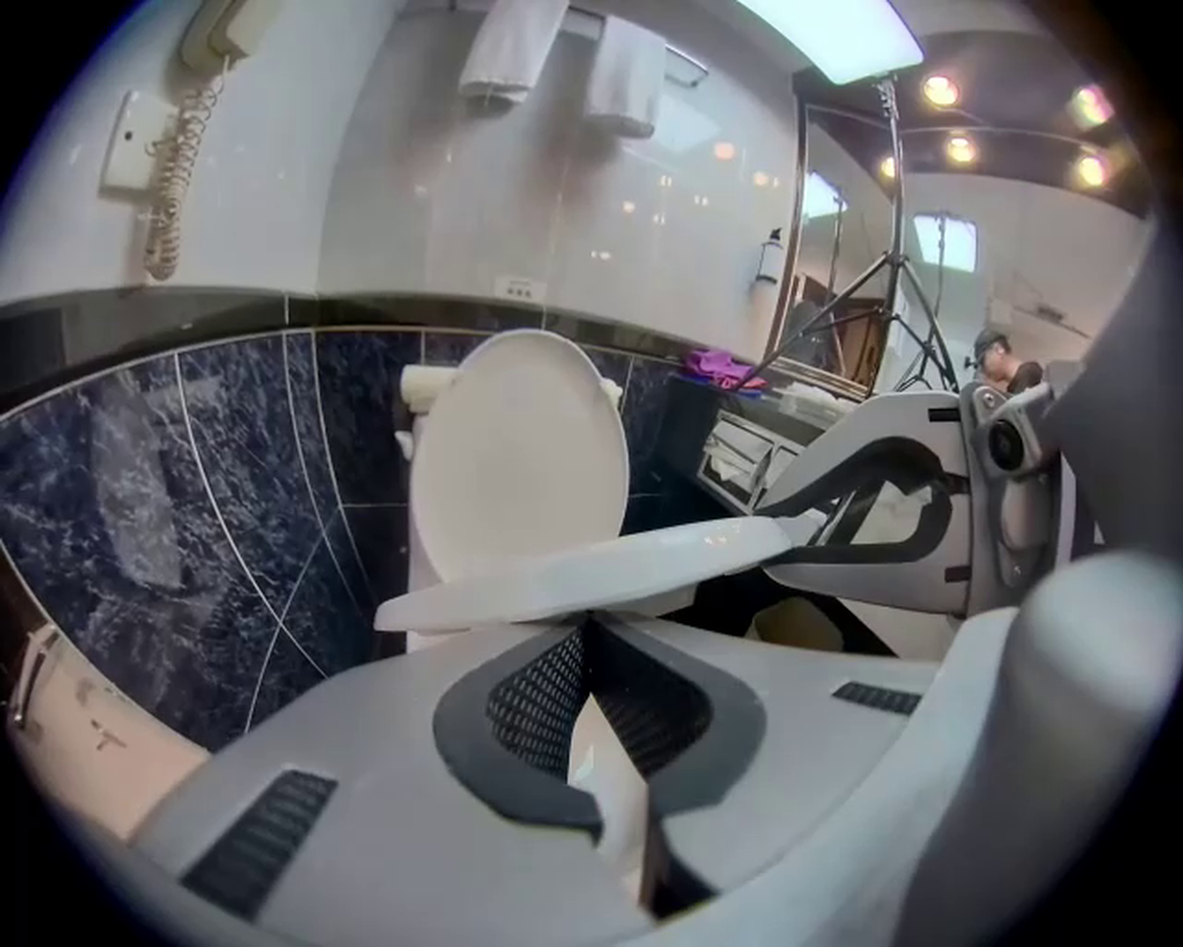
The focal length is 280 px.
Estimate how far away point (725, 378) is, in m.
0.579
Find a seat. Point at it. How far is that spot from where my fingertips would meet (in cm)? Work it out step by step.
Where the fingertips would meet: pixel (604, 598), depth ≈ 11.0 cm
Seat: pixel (610, 566), depth ≈ 8.9 cm
Forward = object depth − fingertip depth = 8.9 − 11.0 = -2.1 cm
Right of the fingertips ≈ 0.0 cm
Down from the fingertips ≈ -2.1 cm
Straight-line distance = √(forward² + right² + down²) = √((-2.1)² + 0.0² + (-2.1)²) = 3.0 cm
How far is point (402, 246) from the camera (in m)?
0.377
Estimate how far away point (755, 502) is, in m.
0.483
